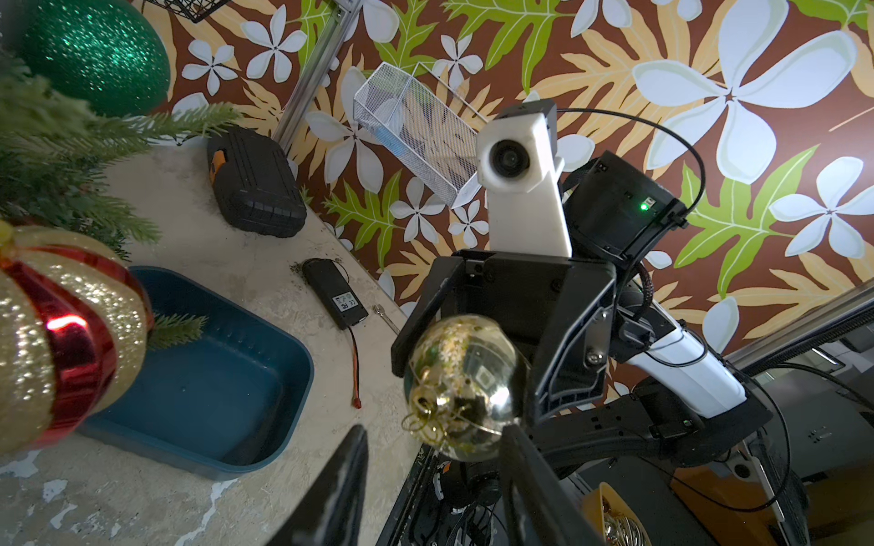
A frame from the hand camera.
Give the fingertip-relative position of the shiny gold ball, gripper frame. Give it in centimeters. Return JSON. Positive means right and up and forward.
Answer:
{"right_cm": 1.1, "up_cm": 0.1, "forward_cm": 1.8}
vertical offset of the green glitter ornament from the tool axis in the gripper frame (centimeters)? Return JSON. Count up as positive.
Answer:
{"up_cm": 10.9}
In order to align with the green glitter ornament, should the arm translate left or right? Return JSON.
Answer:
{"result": "left"}
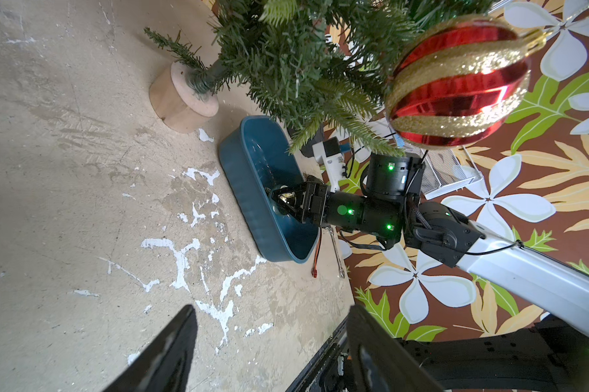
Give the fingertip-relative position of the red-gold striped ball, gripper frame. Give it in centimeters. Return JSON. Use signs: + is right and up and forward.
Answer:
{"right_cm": 10.2, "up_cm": 8.5, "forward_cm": 7.3}
